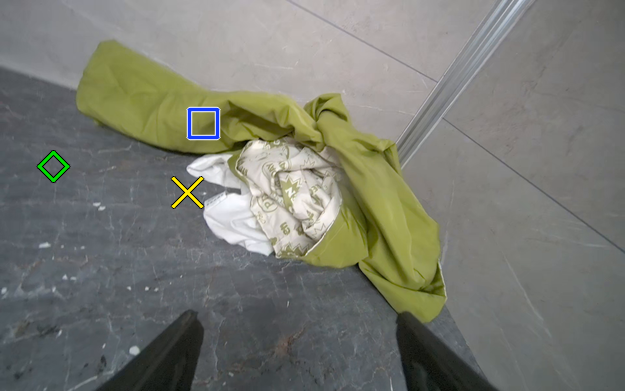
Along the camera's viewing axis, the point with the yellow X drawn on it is 29.2 cm out.
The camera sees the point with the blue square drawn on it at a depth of 27.2 cm.
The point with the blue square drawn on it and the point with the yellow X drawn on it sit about 8.8 cm from each other.
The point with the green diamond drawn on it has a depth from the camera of 24.5 cm.
